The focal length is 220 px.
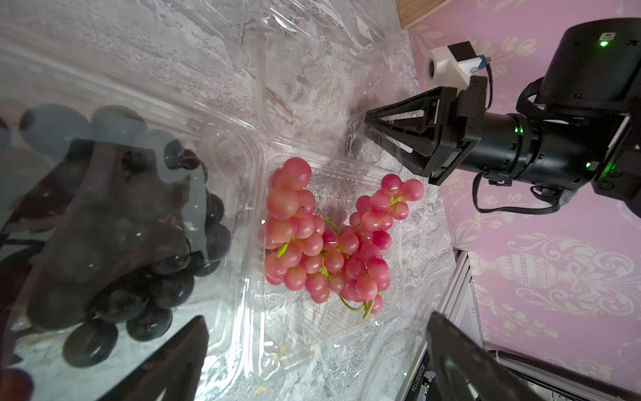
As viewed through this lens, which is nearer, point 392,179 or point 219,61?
point 219,61

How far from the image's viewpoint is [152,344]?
0.459 ft

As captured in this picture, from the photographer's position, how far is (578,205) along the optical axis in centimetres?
39.0

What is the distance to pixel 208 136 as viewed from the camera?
0.166m

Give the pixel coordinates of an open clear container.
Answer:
(346, 319)

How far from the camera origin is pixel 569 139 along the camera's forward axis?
7.46 inches

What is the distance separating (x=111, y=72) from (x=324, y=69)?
0.185 meters

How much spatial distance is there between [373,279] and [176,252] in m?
0.155

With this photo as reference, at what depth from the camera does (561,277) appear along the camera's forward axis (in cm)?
44.9

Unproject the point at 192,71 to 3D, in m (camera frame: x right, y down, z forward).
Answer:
(-0.090, -0.084, 0.161)

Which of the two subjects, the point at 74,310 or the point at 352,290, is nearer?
the point at 74,310

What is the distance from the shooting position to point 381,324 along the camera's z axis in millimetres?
304

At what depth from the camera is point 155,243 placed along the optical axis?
97 millimetres

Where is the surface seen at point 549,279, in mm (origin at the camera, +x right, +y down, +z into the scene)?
(478, 159, 463)

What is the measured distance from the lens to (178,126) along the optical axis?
0.153 metres

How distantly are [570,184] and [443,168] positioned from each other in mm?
102

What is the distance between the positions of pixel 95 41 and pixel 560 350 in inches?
34.26

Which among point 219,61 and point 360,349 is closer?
point 219,61
